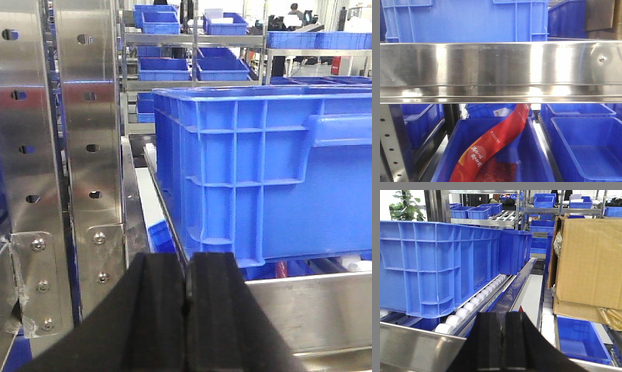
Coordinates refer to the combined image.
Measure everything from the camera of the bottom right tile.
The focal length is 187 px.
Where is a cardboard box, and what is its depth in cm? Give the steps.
Pixel: (588, 262)
Endpoints: (584, 218), (584, 319)
Span in pixels = 319 - 218 = 101 px
Actual span ≈ 21.5 cm
Depth = focal length · actual span / span in pixels = 187 · 21.5 / 101 = 39.8 cm
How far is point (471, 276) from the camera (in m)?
0.487
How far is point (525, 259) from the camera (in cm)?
105.1
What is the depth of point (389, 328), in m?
0.300
